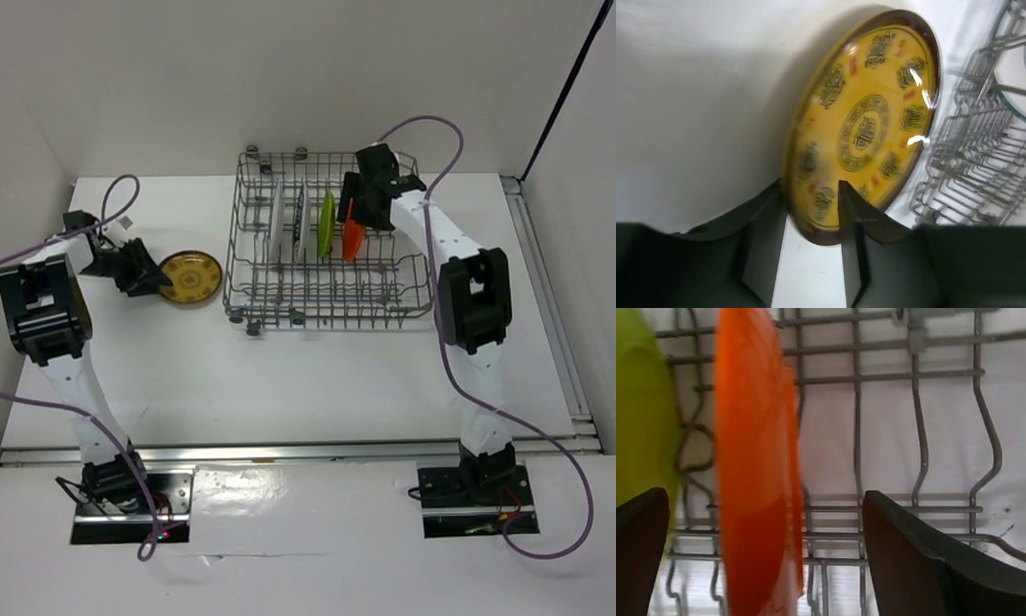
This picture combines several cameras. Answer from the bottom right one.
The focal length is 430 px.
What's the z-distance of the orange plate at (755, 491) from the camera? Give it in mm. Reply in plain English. Somewhere near 111 mm.
